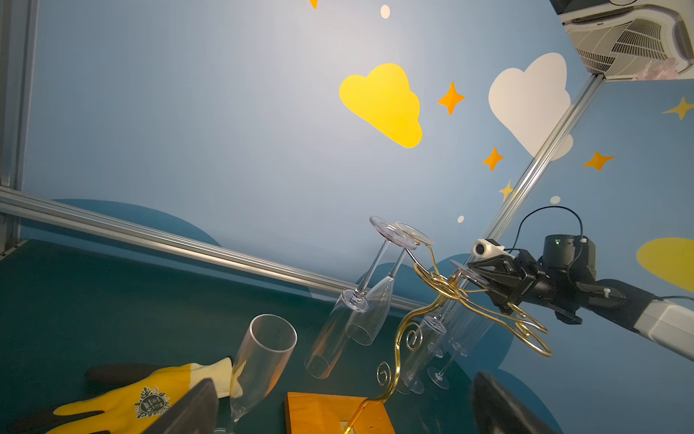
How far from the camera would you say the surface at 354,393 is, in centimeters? Close to 50.2 centimeters.
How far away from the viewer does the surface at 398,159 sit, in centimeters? Close to 66.8 centimeters.
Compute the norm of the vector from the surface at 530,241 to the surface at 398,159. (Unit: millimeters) About 500 millimeters, straight-line.
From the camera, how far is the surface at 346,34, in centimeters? The depth is 52.0 centimeters.
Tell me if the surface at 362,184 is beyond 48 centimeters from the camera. Yes.
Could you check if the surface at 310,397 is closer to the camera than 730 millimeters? Yes.
